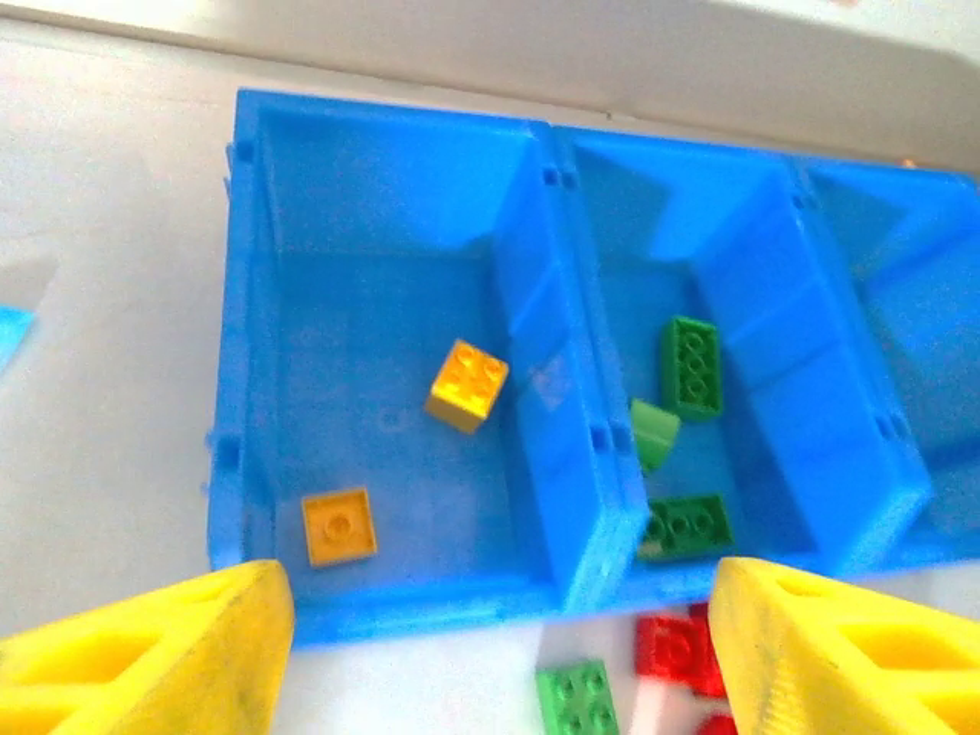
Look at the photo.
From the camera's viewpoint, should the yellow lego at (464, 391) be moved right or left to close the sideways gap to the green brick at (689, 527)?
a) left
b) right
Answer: b) right
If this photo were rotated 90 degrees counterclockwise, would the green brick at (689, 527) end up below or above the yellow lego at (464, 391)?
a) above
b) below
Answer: a) above
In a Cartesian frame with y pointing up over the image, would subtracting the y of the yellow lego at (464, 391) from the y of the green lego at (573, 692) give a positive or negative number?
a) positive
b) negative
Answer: b) negative
